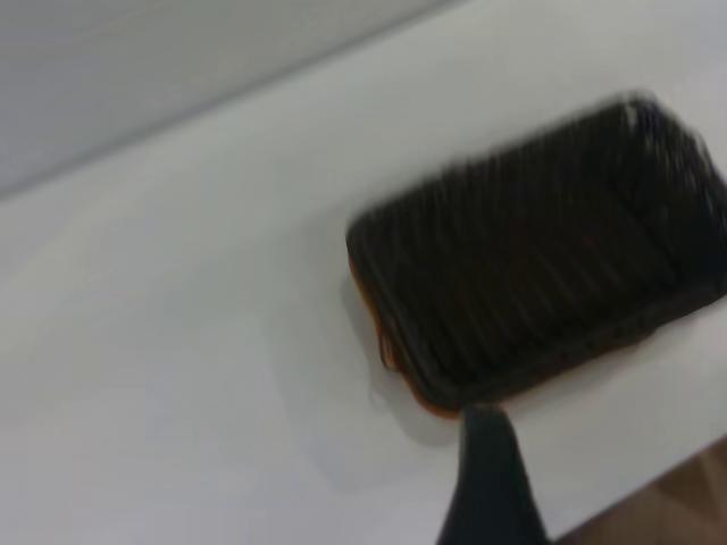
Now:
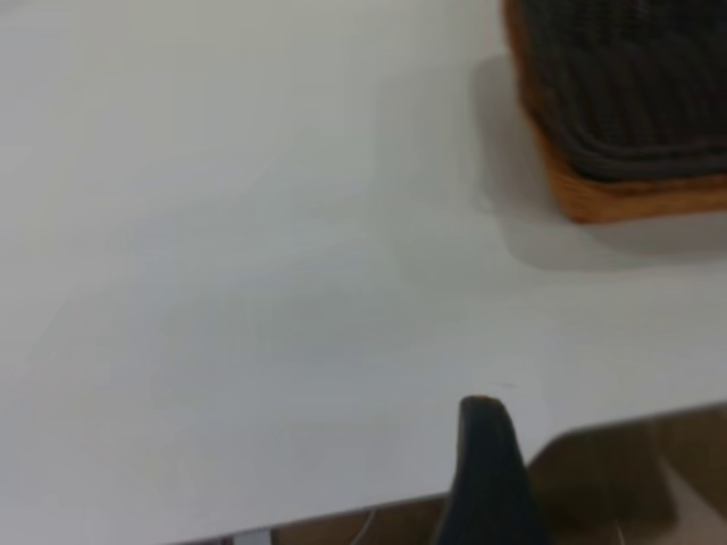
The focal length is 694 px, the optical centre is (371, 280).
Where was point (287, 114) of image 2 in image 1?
[195, 378]
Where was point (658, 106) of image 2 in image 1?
[486, 301]
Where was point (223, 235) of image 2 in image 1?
[175, 512]
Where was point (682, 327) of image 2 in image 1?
[554, 472]
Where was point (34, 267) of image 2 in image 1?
out of view
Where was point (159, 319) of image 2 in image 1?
out of view
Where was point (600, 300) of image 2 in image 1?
hidden
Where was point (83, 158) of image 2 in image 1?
[32, 479]
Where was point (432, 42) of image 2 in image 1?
[295, 274]
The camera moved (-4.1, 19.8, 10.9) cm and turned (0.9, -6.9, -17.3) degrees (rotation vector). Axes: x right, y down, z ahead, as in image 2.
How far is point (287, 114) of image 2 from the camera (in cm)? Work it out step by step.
In image 1: (195, 378)
Lens distortion: small
With the camera's turn undone = (195, 378) rotated by (-0.9, 6.9, 17.3) degrees = (258, 343)
Disparity in y = 343 - 114 = 229 px
Pixels from centre = 343 - 280 = 63 px
Depth = (focal length × move down - pixels from centre × move ahead) / disparity = (694 × 19.8 - 63 × 10.9) / 229 = (13741.2 - 686.7) / 229 = 13054.5 / 229 = 57.0 cm
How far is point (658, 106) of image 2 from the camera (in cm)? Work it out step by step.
In image 1: (486, 301)
Lens distortion: small
With the camera's turn undone = (486, 301) rotated by (-0.9, 6.9, 17.3) degrees = (559, 359)
Disparity in y = 359 - 106 = 253 px
Pixels from centre = 359 - 280 = 79 px
Depth = (focal length × move down - pixels from centre × move ahead) / disparity = (694 × 19.8 - 79 × 10.9) / 253 = (13741.2 - 861.1) / 253 = 12880.1 / 253 = 50.9 cm
